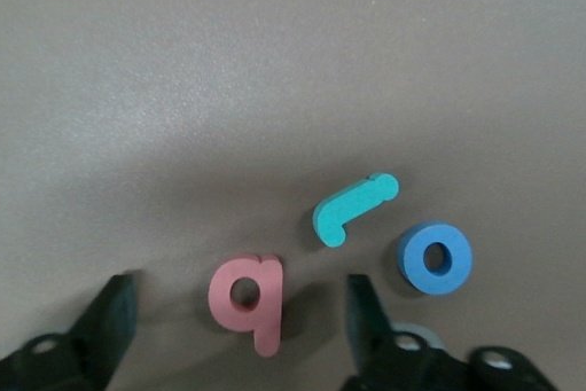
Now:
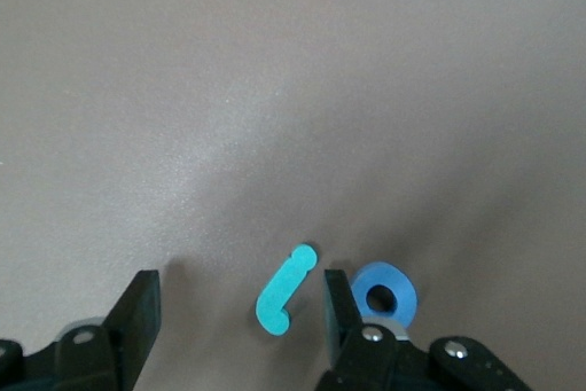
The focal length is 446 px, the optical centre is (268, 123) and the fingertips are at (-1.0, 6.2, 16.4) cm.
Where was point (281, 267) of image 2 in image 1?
[359, 185]
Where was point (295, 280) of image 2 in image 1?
[368, 203]
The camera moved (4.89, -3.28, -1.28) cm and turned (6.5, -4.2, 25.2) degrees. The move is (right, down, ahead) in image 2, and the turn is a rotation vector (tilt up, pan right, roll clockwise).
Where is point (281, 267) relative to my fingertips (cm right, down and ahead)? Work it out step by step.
Match in image 1: (359, 185)
Lens distortion: small
With the camera's turn undone = (359, 185) rotated by (-6.5, 4.2, -25.2) degrees = (424, 184)
Parallax in x = 424 - 281 = 143 px
Pixels from centre = 424 - 268 = 156 px
Depth = (focal length * move right - pixels from centre * move ahead) / parallax = (446 * 4.89 - 156 * (-1.28)) / 143 = (2180.94 - (-199.68)) / 143 = 2380.62 / 143 = 16.6 cm
Right of the camera = (x - centre x) * depth / focal length = (281 - 268) * 16.6 / 446 = 0.5 cm
Down from the camera = (y - centre y) * depth / focal length = (267 - 123) * 16.6 / 446 = 5.4 cm
Offset = (right, down, depth) - fingertips = (0.5, 5.4, 16.6) - (-1.0, 6.2, 16.4) = (1.5, -0.8, 0.2) cm
Is that point where the fingertips would close? yes
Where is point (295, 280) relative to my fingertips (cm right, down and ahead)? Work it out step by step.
Match in image 1: (368, 203)
Lens distortion: small
With the camera's turn undone = (368, 203) rotated by (-6.5, 4.2, -25.2) degrees = (442, 197)
Parallax in x = 442 - 295 = 147 px
Pixels from centre = 442 - 268 = 174 px
Depth = (focal length * move right - pixels from centre * move ahead) / parallax = (446 * 4.89 - 174 * (-1.28)) / 147 = (2180.94 - (-222.72)) / 147 = 2403.66 / 147 = 16.4 cm
Right of the camera = (x - centre x) * depth / focal length = (295 - 268) * 16.4 / 446 = 1.0 cm
Down from the camera = (y - centre y) * depth / focal length = (280 - 123) * 16.4 / 446 = 5.8 cm
Offset = (right, down, depth) - fingertips = (1.0, 5.8, 16.4) - (-1.0, 6.2, 16.4) = (2.0, -0.4, 0.0) cm
Is that point where the fingertips would close? maybe
